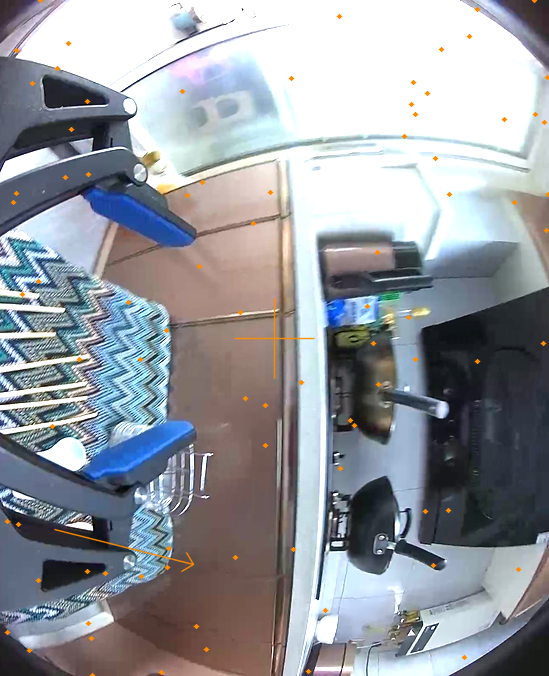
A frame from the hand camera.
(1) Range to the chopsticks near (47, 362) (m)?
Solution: ~0.273m
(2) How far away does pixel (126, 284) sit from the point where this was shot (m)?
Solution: ~0.715m
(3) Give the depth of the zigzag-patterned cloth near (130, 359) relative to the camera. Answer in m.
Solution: ~0.452m
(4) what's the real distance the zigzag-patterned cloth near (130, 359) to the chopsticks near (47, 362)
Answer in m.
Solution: ~0.188m
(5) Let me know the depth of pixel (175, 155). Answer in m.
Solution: ~0.878m
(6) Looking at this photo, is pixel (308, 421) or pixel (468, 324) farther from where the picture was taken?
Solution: Pixel (468, 324)
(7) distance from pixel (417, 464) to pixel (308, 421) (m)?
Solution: ~0.744m
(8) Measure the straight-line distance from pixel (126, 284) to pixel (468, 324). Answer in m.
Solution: ~1.186m
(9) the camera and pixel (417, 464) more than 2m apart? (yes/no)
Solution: No
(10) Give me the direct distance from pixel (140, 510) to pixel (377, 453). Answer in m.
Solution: ~0.861m
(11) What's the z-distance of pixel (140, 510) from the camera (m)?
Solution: ~0.383m
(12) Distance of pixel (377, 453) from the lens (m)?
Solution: ~0.881m
